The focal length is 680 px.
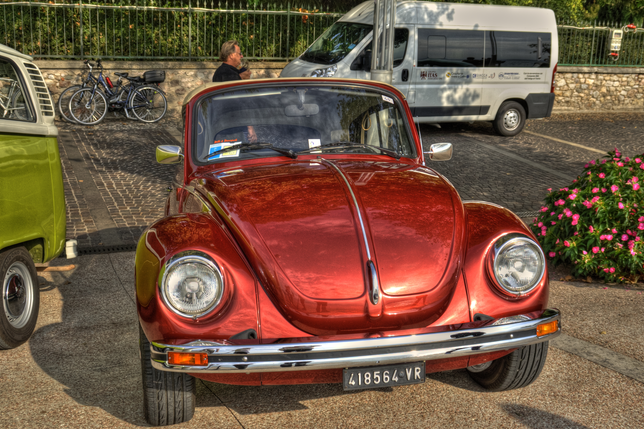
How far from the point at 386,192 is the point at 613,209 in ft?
10.3

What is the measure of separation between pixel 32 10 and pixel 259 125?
497 inches

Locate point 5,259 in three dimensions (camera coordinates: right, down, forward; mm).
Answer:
(-2037, 288, 4386)

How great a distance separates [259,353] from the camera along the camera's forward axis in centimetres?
296

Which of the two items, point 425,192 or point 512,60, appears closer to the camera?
point 425,192

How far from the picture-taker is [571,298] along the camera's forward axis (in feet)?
18.1

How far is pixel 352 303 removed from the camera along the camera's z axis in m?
3.11

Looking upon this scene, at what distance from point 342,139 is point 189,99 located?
1.10 metres

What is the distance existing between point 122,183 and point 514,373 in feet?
23.3

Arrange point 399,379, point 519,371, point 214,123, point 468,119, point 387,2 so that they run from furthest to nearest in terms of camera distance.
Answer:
point 468,119 > point 387,2 > point 214,123 > point 519,371 > point 399,379

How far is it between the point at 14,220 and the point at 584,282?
15.1 feet

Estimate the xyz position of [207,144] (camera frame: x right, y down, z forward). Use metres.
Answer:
(-0.75, -0.46, 4.43)

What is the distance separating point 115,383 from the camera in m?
4.02

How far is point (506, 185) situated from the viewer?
32.7 feet

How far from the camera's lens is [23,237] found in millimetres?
4545

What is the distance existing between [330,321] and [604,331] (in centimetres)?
264

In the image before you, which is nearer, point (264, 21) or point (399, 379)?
point (399, 379)

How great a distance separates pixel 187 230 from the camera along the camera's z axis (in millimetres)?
3388

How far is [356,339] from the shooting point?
9.91ft

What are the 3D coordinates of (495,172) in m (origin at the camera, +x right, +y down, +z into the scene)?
(2.80, -0.68, 10.91)

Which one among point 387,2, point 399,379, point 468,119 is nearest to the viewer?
point 399,379

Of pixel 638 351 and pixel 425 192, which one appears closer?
pixel 425 192

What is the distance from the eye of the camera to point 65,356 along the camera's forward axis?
4.40 m
